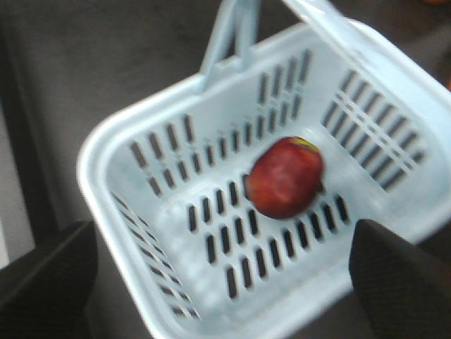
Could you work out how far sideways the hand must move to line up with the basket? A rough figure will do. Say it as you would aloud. Twelve millimetres to the left.
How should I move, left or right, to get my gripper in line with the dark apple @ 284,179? Right.
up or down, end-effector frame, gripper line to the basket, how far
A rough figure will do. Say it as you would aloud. One hundred sixty-six millimetres down.
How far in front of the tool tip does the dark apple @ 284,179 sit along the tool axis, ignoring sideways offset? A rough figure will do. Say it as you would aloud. One hundred ninety-nine millimetres.
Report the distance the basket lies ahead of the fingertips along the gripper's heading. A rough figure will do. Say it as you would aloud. One hundred ninety-six millimetres.
